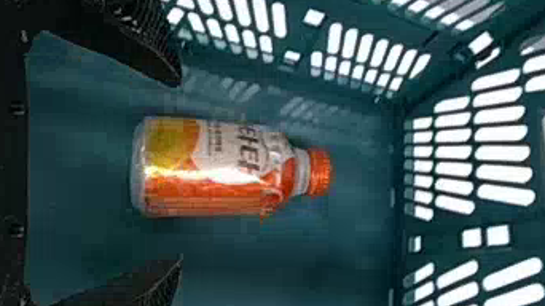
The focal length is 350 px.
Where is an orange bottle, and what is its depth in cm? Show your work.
Pixel: (217, 168)
Opposite edges: (133, 167), (330, 167)
Size in the image = 330 − 133 = 197 px
Actual size ≈ 14.0 cm
Depth = focal length × actual size ÷ size in the image = 350 × 14.0 ÷ 197 = 24.9 cm
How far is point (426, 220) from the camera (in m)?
0.286
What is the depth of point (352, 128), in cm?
33.6
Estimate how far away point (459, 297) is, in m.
0.240
